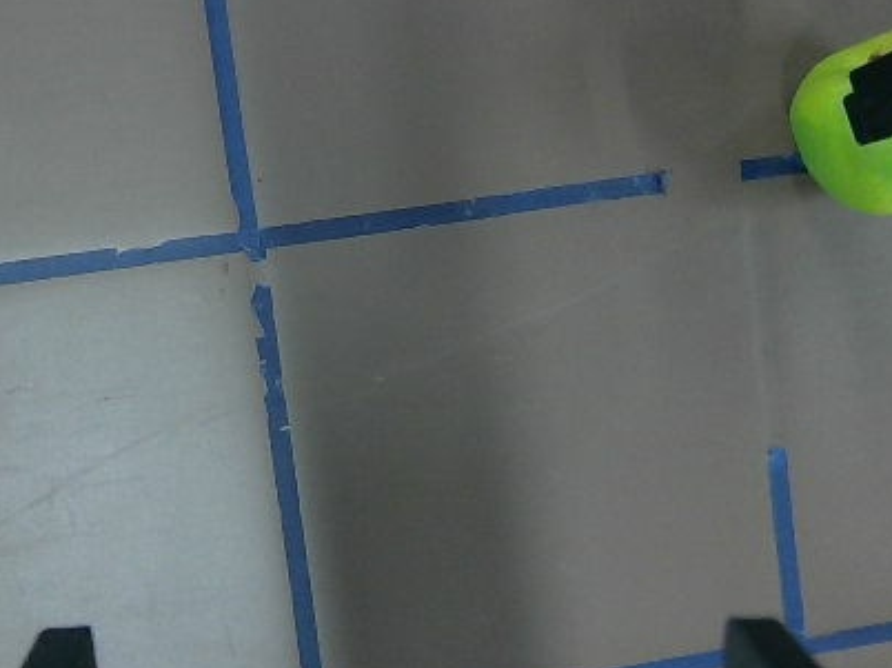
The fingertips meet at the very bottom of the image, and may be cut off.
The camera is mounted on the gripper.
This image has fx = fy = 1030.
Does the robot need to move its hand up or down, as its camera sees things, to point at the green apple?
up

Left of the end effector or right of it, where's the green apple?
right

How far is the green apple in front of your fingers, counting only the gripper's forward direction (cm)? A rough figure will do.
~29 centimetres

